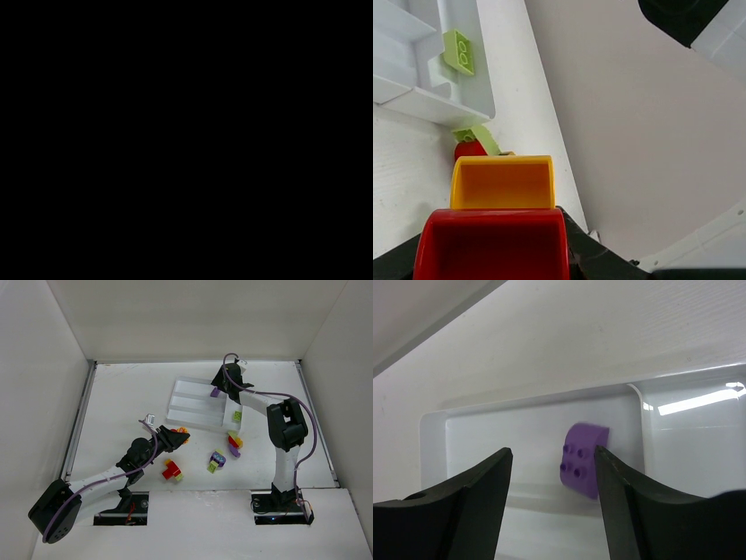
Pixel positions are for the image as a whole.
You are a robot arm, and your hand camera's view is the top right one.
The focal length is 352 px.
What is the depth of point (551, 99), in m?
0.767
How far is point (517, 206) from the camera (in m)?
0.119
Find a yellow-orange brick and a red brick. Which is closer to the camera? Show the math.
Yellow-orange brick: at (502, 183), depth ≈ 12.0 cm
Red brick: at (493, 276), depth ≈ 8.5 cm
Depths: 8.5 < 12.0
Answer: red brick
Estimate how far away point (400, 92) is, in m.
0.289
